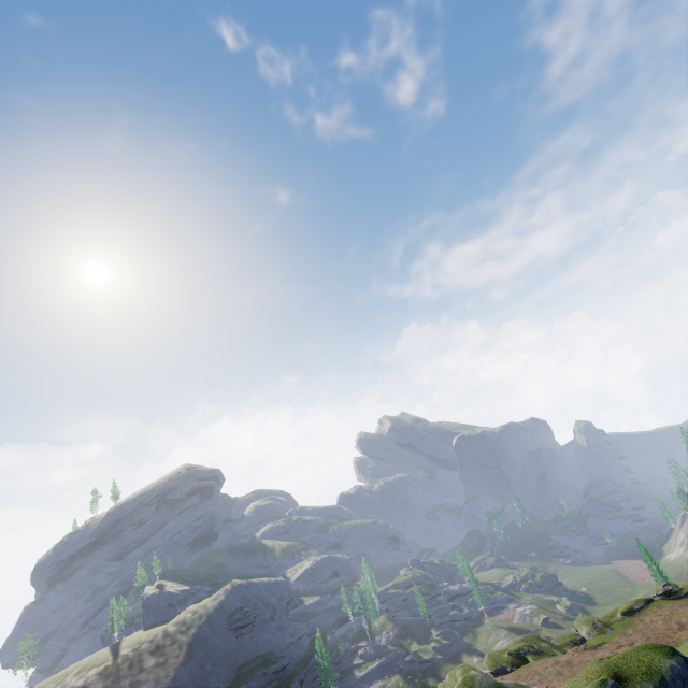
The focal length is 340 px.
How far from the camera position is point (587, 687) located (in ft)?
84.4

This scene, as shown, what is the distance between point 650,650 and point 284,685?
8198 cm

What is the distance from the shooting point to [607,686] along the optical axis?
25203 mm

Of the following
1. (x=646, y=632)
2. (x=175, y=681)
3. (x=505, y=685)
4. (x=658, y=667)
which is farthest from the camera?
(x=175, y=681)

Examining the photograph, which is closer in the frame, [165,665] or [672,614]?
[672,614]

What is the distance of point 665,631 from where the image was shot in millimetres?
46062

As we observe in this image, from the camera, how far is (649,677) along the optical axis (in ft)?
81.7

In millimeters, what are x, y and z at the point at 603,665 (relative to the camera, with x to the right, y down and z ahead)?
(20211, 25066, 26781)

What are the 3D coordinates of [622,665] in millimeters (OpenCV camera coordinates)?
(21300, 24583, 26266)

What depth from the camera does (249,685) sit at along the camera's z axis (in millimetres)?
76750

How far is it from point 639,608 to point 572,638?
12195mm

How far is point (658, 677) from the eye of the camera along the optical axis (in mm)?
24672

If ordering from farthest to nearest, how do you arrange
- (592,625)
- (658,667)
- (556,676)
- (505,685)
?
(592,625)
(556,676)
(505,685)
(658,667)

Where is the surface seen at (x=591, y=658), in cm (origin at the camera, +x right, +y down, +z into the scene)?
(3129, 3970, 4344)

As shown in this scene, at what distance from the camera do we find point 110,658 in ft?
255

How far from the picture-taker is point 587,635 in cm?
5016

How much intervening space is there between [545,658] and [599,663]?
82.3 feet

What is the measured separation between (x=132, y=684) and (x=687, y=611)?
334 feet

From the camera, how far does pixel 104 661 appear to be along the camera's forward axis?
253 feet

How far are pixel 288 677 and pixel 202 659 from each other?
20341 millimetres

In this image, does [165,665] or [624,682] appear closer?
[624,682]

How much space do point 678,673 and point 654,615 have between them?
36.8 meters

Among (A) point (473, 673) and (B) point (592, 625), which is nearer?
(A) point (473, 673)
